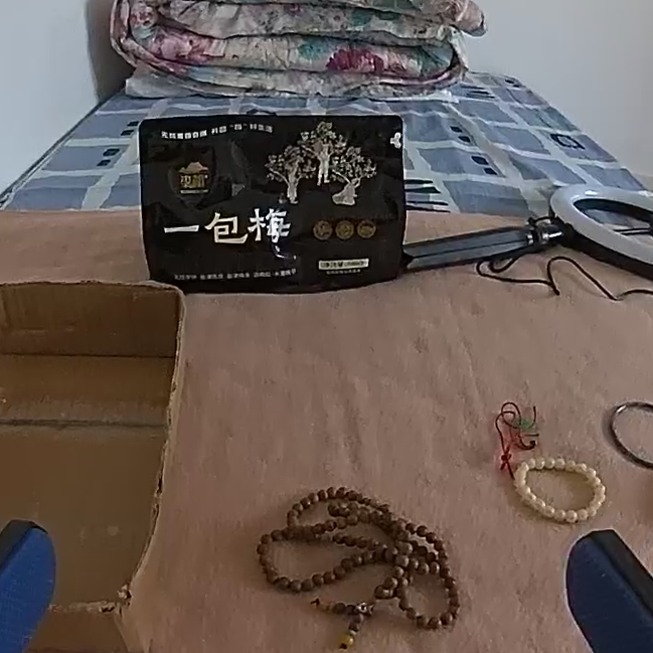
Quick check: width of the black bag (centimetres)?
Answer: 15.7
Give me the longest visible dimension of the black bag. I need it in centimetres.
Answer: 23.4
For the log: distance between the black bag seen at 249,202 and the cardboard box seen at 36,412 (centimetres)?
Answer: 25.4
